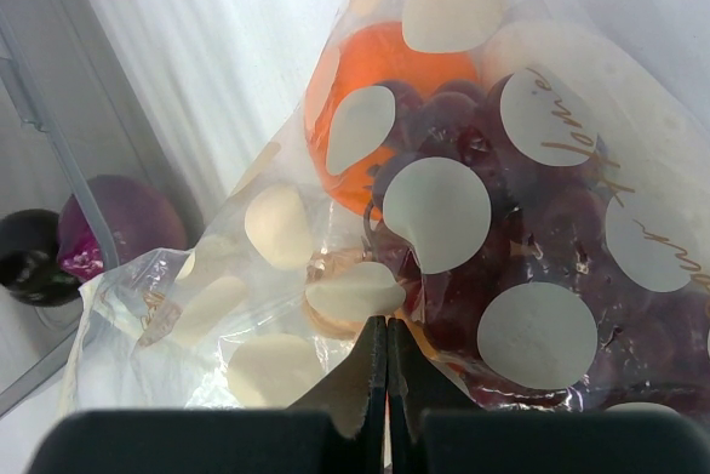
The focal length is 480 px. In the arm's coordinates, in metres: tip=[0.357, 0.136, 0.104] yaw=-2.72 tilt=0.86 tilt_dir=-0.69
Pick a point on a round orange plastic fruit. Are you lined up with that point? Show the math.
Round orange plastic fruit: pixel (376, 56)
Spot straight below the gripper: (476, 285)
Gap right in the picture ≈ -0.003 m
Gap up in the picture ≈ 0.082 m
Picture right, in the arm's axes = (cos(yaw), sin(yaw)) = (cos(-2.72), sin(-2.72)) = (-0.912, -0.409)
Picture up, in the arm's axes = (-sin(yaw), cos(yaw)) = (0.409, -0.912)
Move = gap right × picture right + gap up × picture up = -0.003 × (-0.912, -0.409) + 0.082 × (0.409, -0.912) = (0.036, -0.074) m
Goal = tip + move = (0.357, 0.136) + (0.036, -0.074) = (0.393, 0.062) m
Length of the move = √(0.036² + (-0.074)²) = 0.082 m
Lined up (within 0.02 m)? 0.082 ≥ 0.02, so no
